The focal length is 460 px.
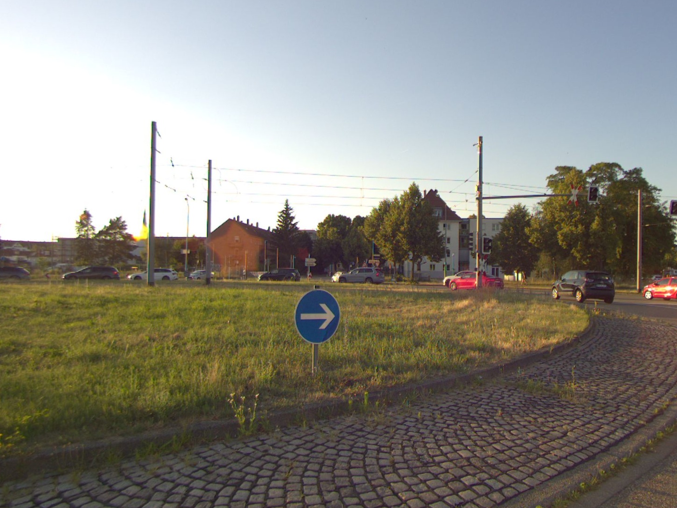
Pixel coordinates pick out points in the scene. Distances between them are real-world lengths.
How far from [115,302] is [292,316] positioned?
8485mm

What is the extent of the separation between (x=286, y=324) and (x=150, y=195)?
22.6 metres

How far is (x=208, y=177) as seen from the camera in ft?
112

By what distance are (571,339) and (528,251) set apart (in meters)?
53.9

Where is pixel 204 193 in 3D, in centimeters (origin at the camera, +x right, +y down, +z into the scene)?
(-949, -418, 3391)

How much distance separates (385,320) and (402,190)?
51708 mm

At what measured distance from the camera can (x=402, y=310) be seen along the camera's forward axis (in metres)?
12.1

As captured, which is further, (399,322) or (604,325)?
(604,325)

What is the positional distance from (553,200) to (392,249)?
67.8 feet

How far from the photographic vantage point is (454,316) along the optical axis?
10.7 m

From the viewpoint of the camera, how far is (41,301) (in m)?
11.5

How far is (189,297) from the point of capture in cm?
1367

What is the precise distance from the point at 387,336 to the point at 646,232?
5862cm

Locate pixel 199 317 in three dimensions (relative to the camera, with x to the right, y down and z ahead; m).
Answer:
(-2.66, 1.19, 9.07)

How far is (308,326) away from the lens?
5242 mm

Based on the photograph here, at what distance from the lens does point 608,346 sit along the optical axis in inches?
305

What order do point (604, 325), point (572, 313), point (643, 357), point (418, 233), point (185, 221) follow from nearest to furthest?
point (643, 357), point (604, 325), point (572, 313), point (418, 233), point (185, 221)

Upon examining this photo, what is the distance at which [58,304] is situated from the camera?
1149 centimetres

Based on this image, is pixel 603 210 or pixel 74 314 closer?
pixel 74 314

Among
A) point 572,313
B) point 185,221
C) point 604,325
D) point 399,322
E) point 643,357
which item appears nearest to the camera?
point 643,357

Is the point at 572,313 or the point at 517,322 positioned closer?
the point at 517,322

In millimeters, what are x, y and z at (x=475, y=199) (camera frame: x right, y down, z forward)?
(7835, -2952, 25808)

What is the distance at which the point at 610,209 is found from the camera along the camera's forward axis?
4569 centimetres
